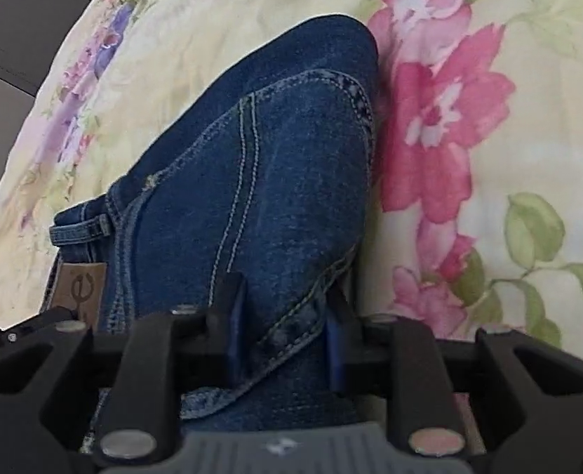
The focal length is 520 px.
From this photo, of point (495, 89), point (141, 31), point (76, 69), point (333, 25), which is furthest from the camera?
point (76, 69)

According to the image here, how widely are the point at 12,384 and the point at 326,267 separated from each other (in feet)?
0.264

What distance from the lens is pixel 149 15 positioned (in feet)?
1.571

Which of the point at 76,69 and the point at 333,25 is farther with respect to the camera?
the point at 76,69

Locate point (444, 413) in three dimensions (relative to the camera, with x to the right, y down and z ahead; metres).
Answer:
(0.021, 0.025, 0.068)

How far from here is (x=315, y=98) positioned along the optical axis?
181mm

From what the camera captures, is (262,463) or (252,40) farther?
(252,40)

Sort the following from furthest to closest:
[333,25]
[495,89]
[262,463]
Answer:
1. [333,25]
2. [495,89]
3. [262,463]

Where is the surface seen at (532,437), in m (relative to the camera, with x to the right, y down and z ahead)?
(0.030, 0.026, 0.059)

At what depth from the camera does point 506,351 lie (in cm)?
8.4

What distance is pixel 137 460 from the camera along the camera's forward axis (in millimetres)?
58

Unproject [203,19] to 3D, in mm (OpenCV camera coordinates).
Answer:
(-70, -169, 385)

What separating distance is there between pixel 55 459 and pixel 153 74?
383 millimetres

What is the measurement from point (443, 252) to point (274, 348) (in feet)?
0.212

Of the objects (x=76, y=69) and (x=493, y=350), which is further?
(x=76, y=69)

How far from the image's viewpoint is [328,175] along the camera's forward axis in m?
0.163

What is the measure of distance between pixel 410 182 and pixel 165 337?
113 millimetres

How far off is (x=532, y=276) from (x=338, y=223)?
56 millimetres

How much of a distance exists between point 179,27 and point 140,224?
0.863ft

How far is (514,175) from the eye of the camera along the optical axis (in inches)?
5.86

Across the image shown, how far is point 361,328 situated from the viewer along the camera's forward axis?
0.102 meters

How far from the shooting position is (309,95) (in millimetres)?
181

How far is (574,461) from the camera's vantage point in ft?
0.175
